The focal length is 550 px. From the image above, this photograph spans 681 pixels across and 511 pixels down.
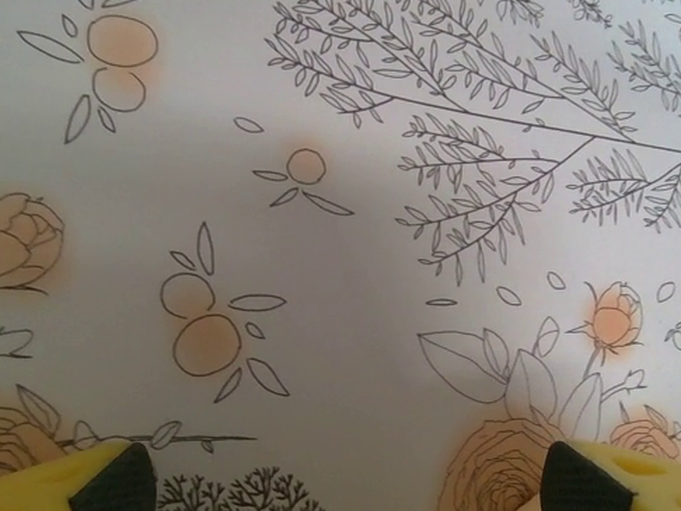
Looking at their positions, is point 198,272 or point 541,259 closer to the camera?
point 198,272

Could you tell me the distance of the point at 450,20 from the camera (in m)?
0.14

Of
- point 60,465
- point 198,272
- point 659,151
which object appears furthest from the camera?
point 659,151

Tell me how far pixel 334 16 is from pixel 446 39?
0.098ft

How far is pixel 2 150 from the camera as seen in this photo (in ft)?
0.32

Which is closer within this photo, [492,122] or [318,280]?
[318,280]

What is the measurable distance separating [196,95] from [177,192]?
21mm

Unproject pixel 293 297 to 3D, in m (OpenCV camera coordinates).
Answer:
(-0.009, 0.009, 0.111)

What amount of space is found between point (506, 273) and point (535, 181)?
1.06 inches

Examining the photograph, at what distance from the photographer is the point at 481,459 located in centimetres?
12.0

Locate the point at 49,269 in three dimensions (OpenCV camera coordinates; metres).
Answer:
(-0.051, 0.002, 0.096)

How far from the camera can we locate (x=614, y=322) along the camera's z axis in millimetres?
142

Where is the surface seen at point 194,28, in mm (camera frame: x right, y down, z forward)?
(-30, -47, 113)

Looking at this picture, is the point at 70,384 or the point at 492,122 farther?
the point at 492,122

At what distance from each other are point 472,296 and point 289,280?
0.04m

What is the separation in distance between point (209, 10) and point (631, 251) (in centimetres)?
12.3

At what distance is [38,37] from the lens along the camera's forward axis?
10.2 centimetres

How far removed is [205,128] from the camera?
0.11 metres

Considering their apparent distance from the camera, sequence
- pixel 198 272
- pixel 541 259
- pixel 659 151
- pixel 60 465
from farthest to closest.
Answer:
pixel 659 151, pixel 541 259, pixel 198 272, pixel 60 465

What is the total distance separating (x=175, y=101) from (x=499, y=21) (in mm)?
88

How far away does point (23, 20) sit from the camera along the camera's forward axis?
0.10 m

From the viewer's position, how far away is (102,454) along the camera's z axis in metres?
0.09

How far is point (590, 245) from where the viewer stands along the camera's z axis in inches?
5.64
